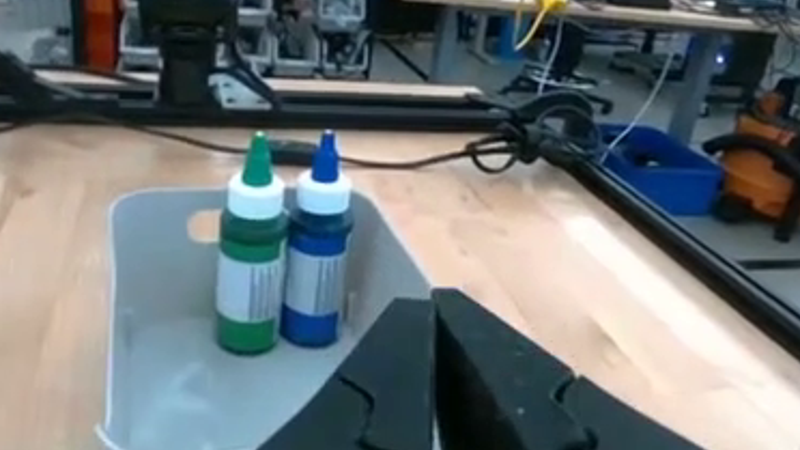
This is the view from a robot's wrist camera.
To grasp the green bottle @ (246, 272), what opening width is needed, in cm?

3

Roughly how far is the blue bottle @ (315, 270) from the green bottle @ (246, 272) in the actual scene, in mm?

36

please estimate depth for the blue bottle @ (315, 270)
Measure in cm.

36

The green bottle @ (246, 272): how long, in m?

0.12

